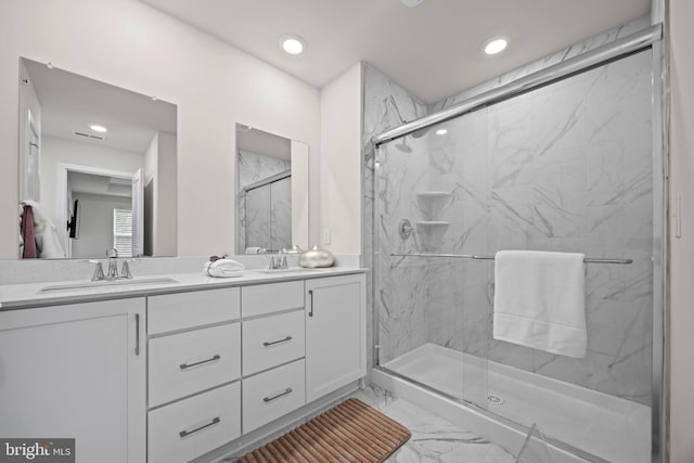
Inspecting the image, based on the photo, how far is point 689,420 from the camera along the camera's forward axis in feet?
2.41

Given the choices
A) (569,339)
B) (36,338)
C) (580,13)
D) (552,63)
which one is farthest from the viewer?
(552,63)

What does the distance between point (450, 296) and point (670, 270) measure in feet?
4.33

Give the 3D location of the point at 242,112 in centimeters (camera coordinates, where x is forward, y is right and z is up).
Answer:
(204, -76, 87)

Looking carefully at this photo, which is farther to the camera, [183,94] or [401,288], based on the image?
[401,288]

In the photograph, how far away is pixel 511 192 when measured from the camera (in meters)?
1.96

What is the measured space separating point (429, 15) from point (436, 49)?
337mm

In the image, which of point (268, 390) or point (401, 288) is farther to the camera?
point (401, 288)

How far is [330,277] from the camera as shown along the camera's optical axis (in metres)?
1.82

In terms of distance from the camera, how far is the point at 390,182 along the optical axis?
2340 mm

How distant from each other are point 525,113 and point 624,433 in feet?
6.35

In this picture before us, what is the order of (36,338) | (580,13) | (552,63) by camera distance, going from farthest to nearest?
(552,63), (580,13), (36,338)

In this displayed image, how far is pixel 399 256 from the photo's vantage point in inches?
92.7

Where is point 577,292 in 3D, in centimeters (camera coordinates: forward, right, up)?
(137, 113, -30)

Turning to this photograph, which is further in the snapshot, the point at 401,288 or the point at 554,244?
the point at 401,288

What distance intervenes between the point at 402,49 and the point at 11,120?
2.25 metres

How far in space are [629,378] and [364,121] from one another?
7.65ft

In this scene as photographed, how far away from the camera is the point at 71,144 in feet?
4.79

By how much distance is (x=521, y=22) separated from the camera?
69.4 inches

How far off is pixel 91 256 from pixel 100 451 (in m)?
0.93

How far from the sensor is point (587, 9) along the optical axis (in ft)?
5.45

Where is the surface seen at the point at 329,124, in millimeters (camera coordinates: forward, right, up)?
(2439, -156, 937)

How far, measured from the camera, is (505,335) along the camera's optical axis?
1.58 m
